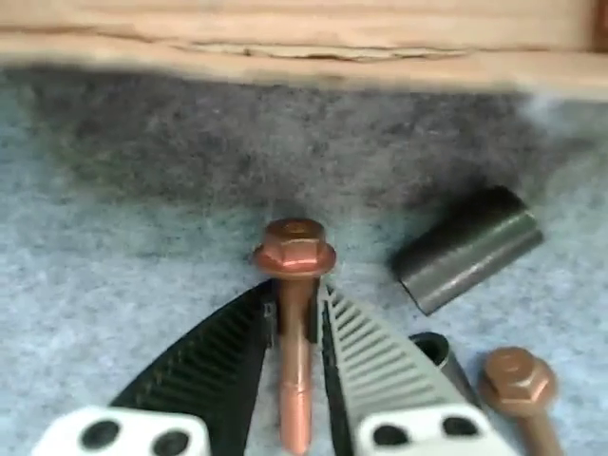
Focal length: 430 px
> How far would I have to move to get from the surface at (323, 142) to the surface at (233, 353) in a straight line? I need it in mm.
52 mm
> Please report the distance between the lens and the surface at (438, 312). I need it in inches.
4.6 in
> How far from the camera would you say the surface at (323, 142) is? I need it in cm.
10.1 cm
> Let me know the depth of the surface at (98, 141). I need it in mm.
101 mm
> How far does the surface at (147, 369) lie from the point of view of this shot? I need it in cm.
9.0 cm
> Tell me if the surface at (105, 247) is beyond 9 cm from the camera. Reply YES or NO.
YES
